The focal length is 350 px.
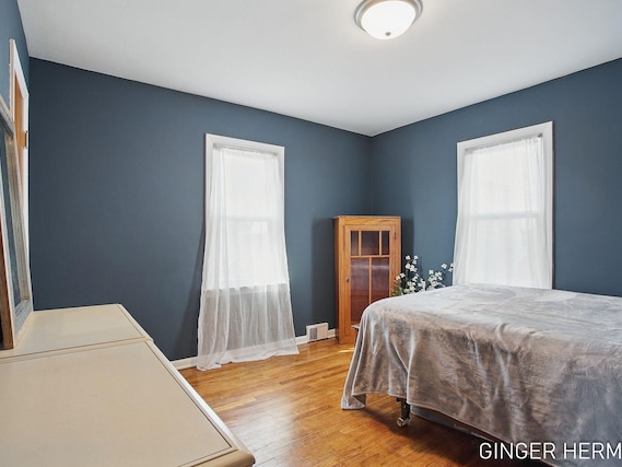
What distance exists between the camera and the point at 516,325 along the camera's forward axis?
1794mm

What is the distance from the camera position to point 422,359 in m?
2.02

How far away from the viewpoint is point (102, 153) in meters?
2.87

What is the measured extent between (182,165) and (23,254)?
6.14 feet

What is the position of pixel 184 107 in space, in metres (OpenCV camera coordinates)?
(-1.18, -1.17, 3.26)

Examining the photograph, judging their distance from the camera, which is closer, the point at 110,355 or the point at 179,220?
the point at 110,355

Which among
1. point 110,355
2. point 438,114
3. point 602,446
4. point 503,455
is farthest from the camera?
point 438,114

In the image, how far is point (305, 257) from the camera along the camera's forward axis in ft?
13.3

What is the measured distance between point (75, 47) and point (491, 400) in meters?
3.41

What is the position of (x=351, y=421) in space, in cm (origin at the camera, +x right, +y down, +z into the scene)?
(26, 123, 230)

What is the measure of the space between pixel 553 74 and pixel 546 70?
0.15m

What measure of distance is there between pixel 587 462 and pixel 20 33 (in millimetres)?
3614

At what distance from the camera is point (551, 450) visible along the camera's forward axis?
1516 millimetres

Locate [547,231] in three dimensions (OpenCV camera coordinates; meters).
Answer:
(2.06, -0.02, 3.06)

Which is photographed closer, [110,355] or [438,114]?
[110,355]

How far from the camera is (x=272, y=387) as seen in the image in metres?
2.85

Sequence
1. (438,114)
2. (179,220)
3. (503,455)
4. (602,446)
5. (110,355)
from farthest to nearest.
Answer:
(438,114)
(179,220)
(503,455)
(602,446)
(110,355)

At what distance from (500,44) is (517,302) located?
5.83ft

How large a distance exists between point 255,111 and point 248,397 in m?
2.74

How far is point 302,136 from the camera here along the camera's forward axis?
4066 mm

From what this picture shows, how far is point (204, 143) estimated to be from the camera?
3.35m

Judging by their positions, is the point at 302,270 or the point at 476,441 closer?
the point at 476,441

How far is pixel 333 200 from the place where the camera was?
4356 mm
